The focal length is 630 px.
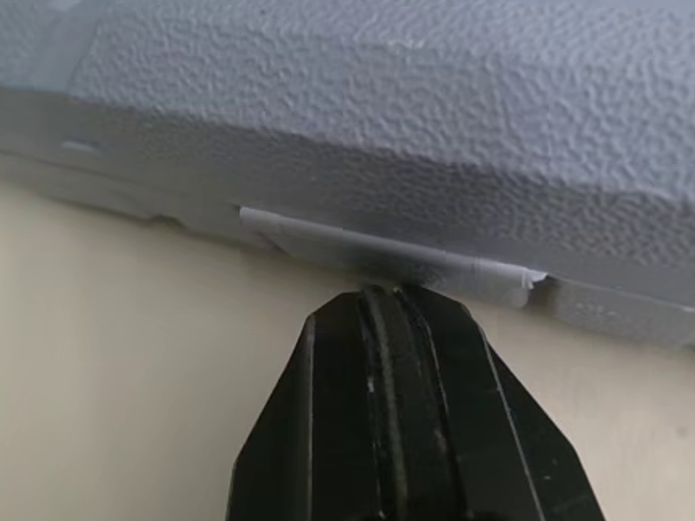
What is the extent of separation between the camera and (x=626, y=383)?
0.308ft

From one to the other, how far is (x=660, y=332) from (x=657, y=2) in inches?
1.71

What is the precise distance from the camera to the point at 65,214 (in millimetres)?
131

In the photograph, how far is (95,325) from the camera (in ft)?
0.385

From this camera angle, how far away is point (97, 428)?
10.7cm

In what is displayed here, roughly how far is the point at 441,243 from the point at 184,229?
61 mm

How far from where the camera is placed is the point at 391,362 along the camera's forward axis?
0.067m

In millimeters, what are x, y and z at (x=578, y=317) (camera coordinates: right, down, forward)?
(32, 8, 89)

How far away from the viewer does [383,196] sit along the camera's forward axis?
0.075 metres

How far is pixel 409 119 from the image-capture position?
0.065 metres

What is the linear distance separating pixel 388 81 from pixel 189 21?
1.06 inches

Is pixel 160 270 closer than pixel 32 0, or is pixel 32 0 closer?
pixel 32 0

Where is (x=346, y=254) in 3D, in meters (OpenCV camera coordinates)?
(0.000, -0.001, 0.092)

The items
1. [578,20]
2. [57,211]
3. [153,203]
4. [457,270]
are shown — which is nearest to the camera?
[578,20]

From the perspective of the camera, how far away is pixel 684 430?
90mm

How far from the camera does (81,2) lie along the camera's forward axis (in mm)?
82

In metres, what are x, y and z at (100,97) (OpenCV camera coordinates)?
(-0.031, -0.021, 0.078)

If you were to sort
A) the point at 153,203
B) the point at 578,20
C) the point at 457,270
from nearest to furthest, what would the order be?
1. the point at 578,20
2. the point at 457,270
3. the point at 153,203

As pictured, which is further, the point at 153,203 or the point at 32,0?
the point at 153,203

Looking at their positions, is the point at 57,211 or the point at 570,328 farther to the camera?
the point at 57,211

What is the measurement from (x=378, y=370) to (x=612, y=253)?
0.094 ft

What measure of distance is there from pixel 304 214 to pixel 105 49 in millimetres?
33

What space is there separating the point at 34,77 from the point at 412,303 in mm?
58
